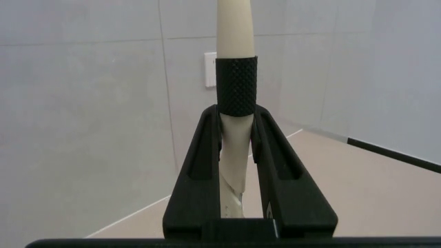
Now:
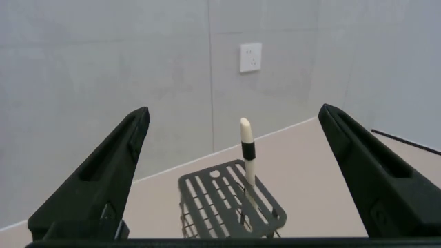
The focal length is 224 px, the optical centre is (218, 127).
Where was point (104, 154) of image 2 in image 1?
on the gripper
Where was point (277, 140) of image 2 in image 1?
hidden
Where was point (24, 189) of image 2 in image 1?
out of view
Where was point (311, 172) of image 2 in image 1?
hidden
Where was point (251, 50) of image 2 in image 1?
hidden
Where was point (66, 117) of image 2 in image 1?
out of view
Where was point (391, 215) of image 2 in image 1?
on the gripper
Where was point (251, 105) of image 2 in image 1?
hidden
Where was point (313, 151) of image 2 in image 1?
hidden
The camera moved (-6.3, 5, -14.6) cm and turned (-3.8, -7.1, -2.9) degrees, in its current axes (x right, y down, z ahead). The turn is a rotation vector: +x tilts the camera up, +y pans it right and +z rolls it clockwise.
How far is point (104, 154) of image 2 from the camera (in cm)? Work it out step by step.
Same point in image 1: it moves with the camera, so can't triangulate
Depth by eye ≈ 8.8 cm
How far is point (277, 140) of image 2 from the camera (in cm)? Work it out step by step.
Same point in image 1: hidden, so can't triangulate
Depth by eye ≈ 85.2 cm
